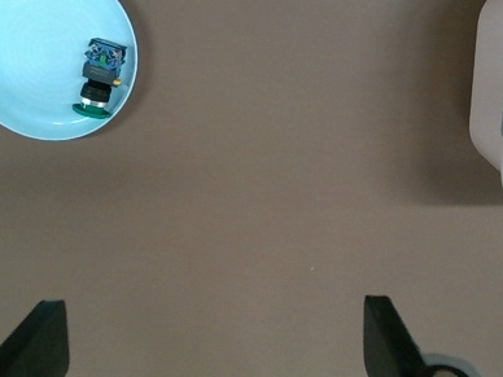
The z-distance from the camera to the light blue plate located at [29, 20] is 52cm.
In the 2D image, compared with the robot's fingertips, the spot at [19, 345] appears lower.
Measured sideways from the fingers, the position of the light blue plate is 22cm to the left.
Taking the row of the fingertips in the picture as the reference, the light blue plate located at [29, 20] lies above it.
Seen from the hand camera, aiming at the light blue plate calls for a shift up.
